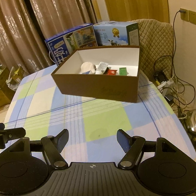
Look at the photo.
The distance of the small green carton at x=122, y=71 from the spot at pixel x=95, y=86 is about 13.9 centimeters.
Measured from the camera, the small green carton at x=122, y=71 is 44.7 centimeters away.
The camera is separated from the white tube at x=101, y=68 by 51.7 centimeters.
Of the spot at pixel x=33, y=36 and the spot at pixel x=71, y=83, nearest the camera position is the spot at pixel x=71, y=83.
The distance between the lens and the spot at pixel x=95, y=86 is 40.2 centimeters.
